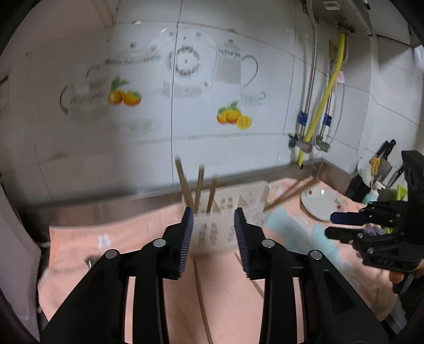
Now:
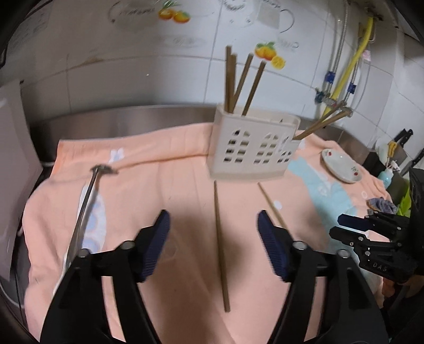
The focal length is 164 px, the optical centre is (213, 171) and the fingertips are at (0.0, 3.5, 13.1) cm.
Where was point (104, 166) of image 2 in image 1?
[95, 257]
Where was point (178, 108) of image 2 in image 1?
[149, 197]
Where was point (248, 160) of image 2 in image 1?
[221, 241]
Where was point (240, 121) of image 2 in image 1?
[205, 218]
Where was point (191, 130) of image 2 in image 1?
[165, 214]
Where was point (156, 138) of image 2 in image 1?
[135, 224]
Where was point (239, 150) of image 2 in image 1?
[210, 238]
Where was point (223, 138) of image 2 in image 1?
[193, 232]
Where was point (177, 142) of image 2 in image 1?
[154, 227]
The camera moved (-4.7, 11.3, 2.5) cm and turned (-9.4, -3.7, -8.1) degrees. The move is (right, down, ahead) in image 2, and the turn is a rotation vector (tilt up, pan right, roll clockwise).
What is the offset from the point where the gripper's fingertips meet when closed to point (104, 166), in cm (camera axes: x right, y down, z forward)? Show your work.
In image 1: (95, 257)
Lens distortion: too large to triangulate
Depth ≈ 25.3 cm
Right of the camera ≈ -20.1 cm
Down from the camera ≈ -0.8 cm
From the fingertips = (right, down, depth) - fingertips = (-20.1, -0.8, 25.3) - (0.0, 3.5, 13.1) = (-20.1, -4.3, 12.2) cm
Between the fingers? no
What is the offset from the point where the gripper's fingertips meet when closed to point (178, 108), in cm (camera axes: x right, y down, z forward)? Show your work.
In image 1: (149, 197)
Lens distortion: too large to triangulate
Depth ≈ 32.1 cm
Right of the camera ≈ -7.4 cm
Down from the camera ≈ -13.2 cm
From the fingertips = (right, down, depth) - fingertips = (-7.4, -13.2, 32.1) - (0.0, 3.5, 13.1) = (-7.4, -16.7, 19.0) cm
Between the fingers? no
